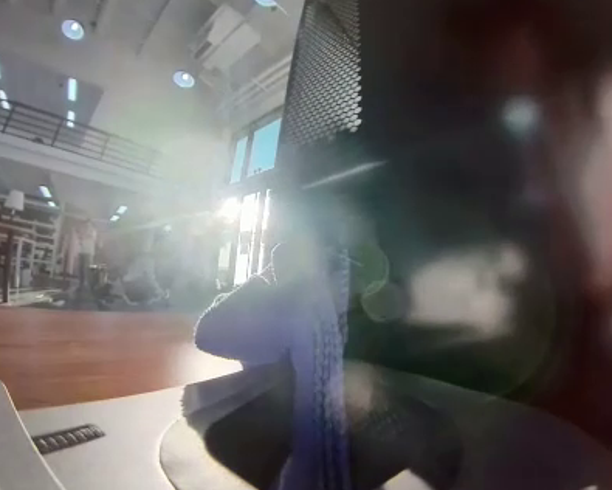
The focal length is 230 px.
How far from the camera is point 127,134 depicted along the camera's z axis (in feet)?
15.49

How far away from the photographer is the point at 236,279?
501.7 cm

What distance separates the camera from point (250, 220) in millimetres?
5103

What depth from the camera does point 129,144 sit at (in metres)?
4.83

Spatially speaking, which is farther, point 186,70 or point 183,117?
point 183,117

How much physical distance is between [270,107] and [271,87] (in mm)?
602

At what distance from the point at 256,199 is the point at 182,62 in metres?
4.15

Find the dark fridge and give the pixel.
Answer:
[560, 203]

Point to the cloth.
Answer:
(309, 389)

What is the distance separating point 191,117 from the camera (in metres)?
5.98

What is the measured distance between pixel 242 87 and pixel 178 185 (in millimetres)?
3220

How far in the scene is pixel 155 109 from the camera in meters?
5.10

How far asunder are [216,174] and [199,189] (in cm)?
68.1

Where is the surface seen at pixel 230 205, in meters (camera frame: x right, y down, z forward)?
(-1.929, -1.000, 5.772)

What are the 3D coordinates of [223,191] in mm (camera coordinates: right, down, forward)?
(-2193, -1421, 6006)

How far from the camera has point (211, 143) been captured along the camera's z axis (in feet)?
21.43

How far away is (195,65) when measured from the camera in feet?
14.87

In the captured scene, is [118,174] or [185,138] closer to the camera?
[118,174]
